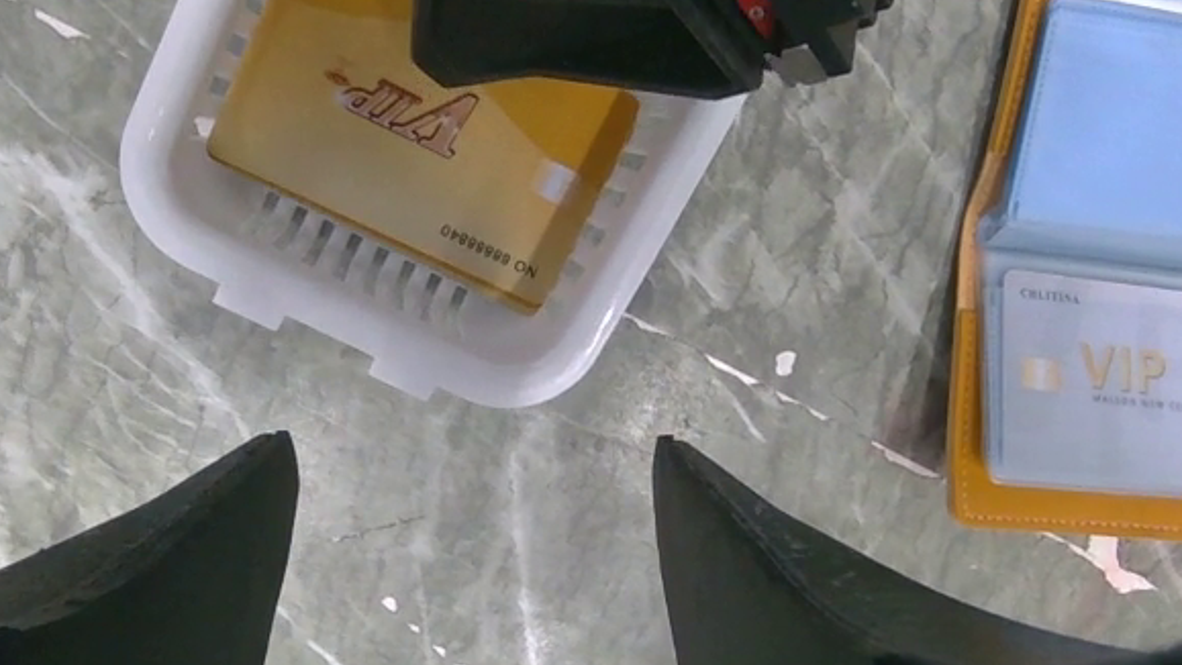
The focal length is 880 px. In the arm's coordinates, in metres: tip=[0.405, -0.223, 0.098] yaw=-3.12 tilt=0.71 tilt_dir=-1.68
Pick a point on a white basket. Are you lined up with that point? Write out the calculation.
White basket: at (297, 268)
Going straight down, the gripper lands at: (458, 394)
Gap right in the image ≈ -0.033 m
Gap up in the image ≈ 0.027 m
Image right, in the arm's axes = (cos(yaw), sin(yaw)) = (cos(-3.12), sin(-3.12)) = (-1.000, -0.022)
Image up, in the arm's axes = (-sin(yaw), cos(yaw)) = (0.022, -1.000)
Move = gap right × image right + gap up × image up = -0.033 × (-1.000, -0.022) + 0.027 × (0.022, -1.000) = (0.034, -0.026) m
Goal = tip + move = (0.405, -0.223) + (0.034, -0.026) = (0.439, -0.249) m
Length of the move = √(0.034² + (-0.026)²) = 0.043 m
Lined up (within 0.02 m)? 0.043 ≥ 0.02, so no
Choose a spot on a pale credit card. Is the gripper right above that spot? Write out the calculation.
Pale credit card: at (1138, 380)
Going straight down, the gripper lands at: (458, 394)
Gap right in the image ≈ 0.187 m
Gap up in the image ≈ -0.005 m
Image right, in the arm's axes = (cos(yaw), sin(yaw)) = (cos(-3.12), sin(-3.12)) = (-1.000, -0.022)
Image up, in the arm's axes = (-sin(yaw), cos(yaw)) = (0.022, -1.000)
Move = gap right × image right + gap up × image up = 0.187 × (-1.000, -0.022) + (-0.005) × (0.022, -1.000) = (-0.187, 0.001) m
Goal = tip + move = (0.405, -0.223) + (-0.187, 0.001) = (0.218, -0.222) m
Length of the move = √((-0.187)² + 0.001²) = 0.187 m
Lined up (within 0.02 m)? 0.187 ≥ 0.02, so no
